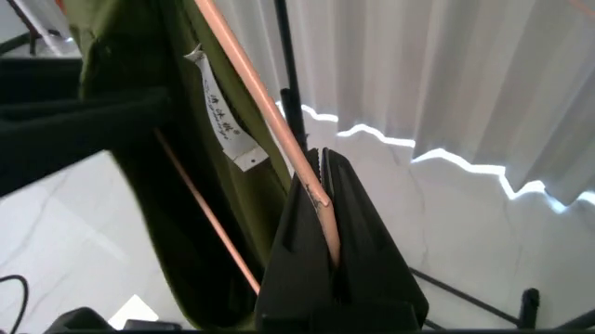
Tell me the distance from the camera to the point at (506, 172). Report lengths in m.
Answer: 1.26 m.
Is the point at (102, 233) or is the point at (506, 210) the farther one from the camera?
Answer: The point at (102, 233).
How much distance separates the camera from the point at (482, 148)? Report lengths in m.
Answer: 1.27 m.
